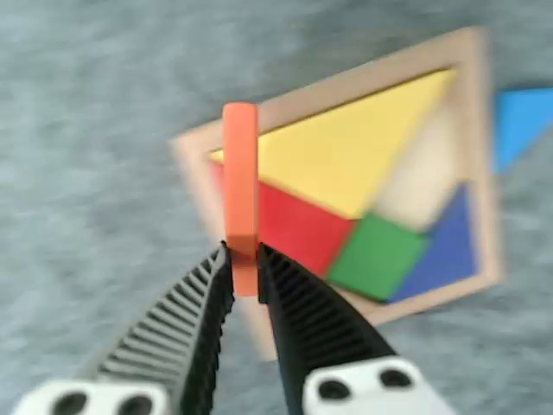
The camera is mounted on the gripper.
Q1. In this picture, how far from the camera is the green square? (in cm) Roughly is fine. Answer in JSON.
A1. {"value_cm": 18}

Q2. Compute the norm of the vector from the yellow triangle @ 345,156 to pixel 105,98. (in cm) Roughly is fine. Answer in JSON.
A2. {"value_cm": 10}

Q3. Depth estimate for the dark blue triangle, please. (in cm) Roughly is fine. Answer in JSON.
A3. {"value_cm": 18}

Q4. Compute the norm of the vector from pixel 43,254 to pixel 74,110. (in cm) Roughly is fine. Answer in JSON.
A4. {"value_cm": 7}

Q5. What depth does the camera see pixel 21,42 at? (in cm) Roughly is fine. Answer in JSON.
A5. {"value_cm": 15}

